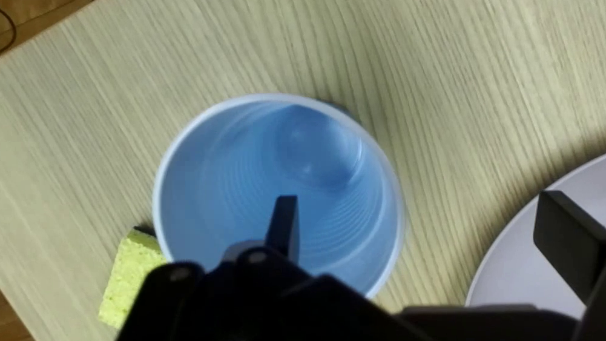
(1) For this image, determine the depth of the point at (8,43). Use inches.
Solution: 47.1 inches
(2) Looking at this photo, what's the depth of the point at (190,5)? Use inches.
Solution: 10.6 inches
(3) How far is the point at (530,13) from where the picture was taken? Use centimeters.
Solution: 23.4 centimeters
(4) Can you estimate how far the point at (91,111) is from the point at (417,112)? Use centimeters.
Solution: 20.9 centimeters
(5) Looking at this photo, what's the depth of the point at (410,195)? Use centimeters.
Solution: 27.5 centimeters
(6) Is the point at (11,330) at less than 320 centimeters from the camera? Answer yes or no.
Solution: yes
